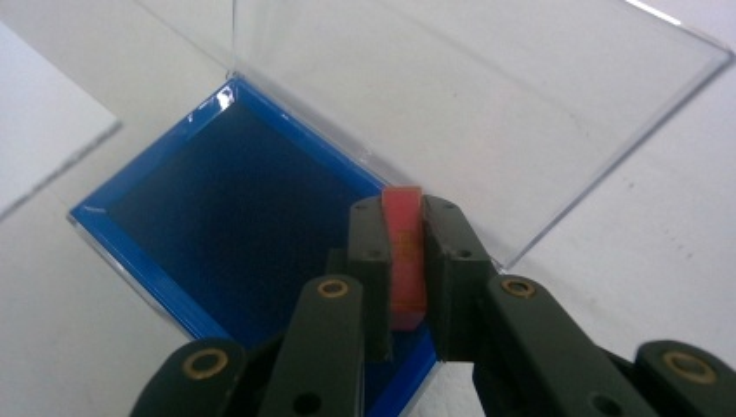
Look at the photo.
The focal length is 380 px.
How far is the small red block located at (403, 252) from where the picture was taken?
[A] 9.6 cm [B] 19.3 cm [C] 4.8 cm
=> [A] 9.6 cm
depth of the spot at pixel (18, 204)
[A] 27.1 cm [B] 8.7 cm [C] 4.9 cm [D] 15.3 cm
=> [D] 15.3 cm
Work out how far the spot at pixel (670, 145) is from the camera's viewpoint.
[A] 29.3 cm [B] 49.6 cm [C] 17.3 cm
=> [C] 17.3 cm
Compute the depth of the spot at pixel (98, 285) in camera coordinates.
[A] 14.2 cm [B] 8.5 cm
=> [A] 14.2 cm
At what distance from the camera does the spot at pixel (157, 19) appear?
[A] 41.1 cm [B] 19.5 cm
=> [B] 19.5 cm
Can you tell how far the spot at pixel (49, 376) is from the camera?
[A] 12.9 cm [B] 19.6 cm [C] 8.5 cm
=> [A] 12.9 cm
